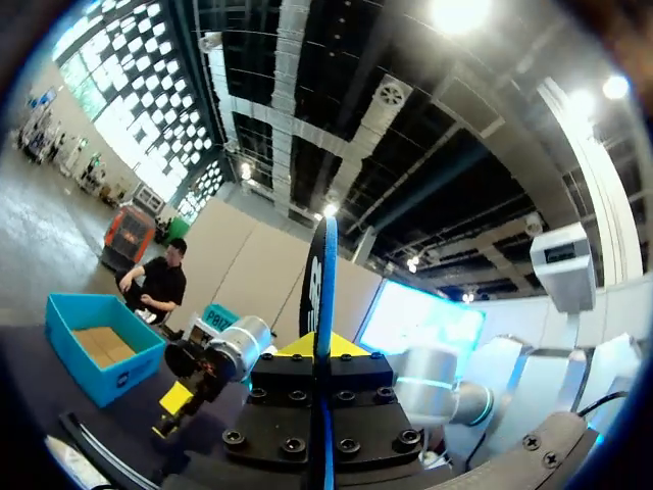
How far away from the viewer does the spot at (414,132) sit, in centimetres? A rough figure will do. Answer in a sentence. The spot at (414,132) is at a depth of 316 centimetres.
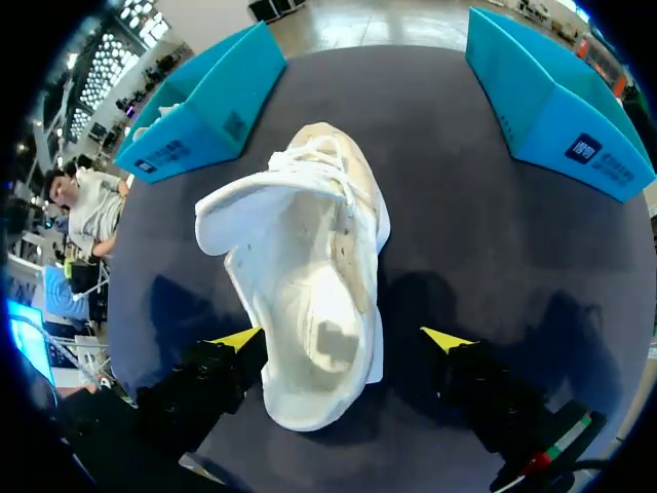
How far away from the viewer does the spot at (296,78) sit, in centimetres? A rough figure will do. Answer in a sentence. The spot at (296,78) is at a depth of 32 centimetres.
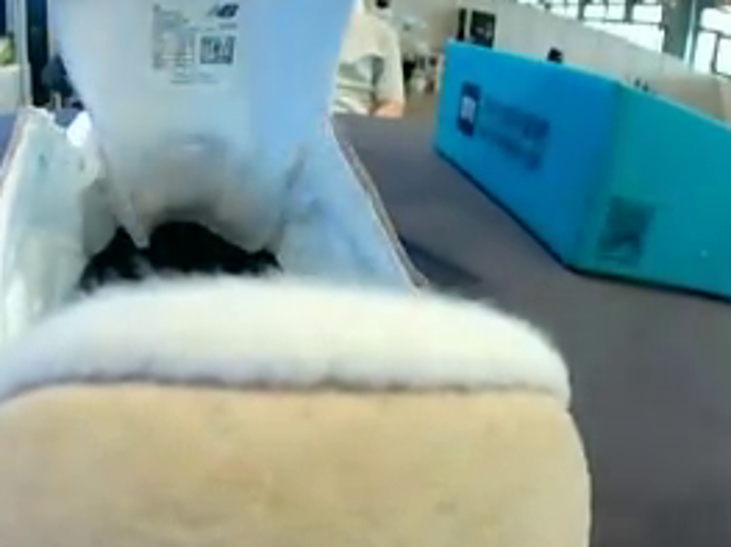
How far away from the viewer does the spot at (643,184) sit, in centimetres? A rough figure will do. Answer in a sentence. The spot at (643,184) is at a depth of 39 centimetres.
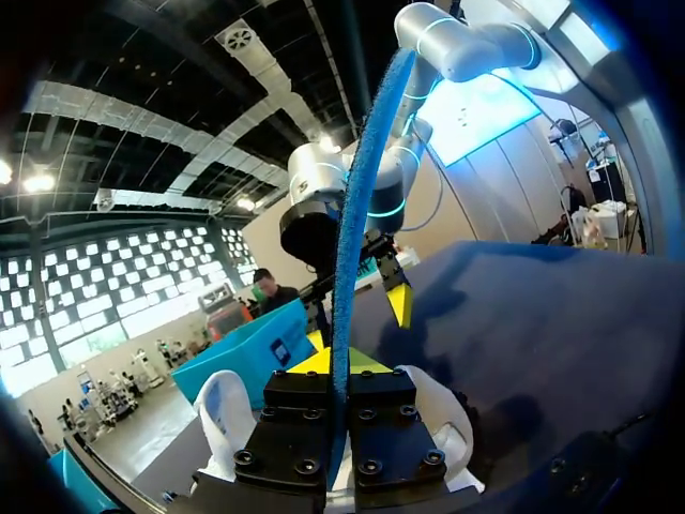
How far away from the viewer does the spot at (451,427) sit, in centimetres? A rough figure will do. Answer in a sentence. The spot at (451,427) is at a depth of 9 centimetres.
